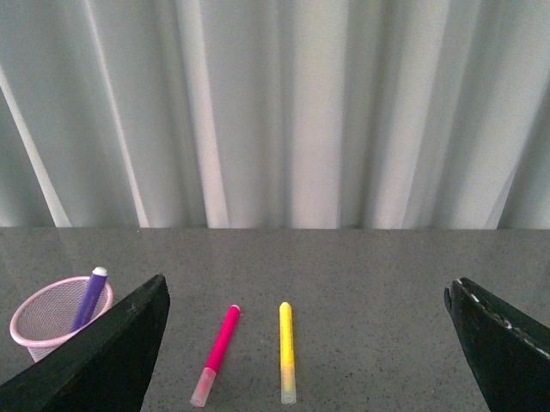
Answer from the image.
For this photo, is the surface at 42,249 or the surface at 507,314 closer to the camera? The surface at 507,314.
What's the depth to the surface at 451,202, in mm? 657 mm.
Which is farther from the spot the photo was taken from, the surface at 499,228 or the surface at 454,124? The surface at 499,228.
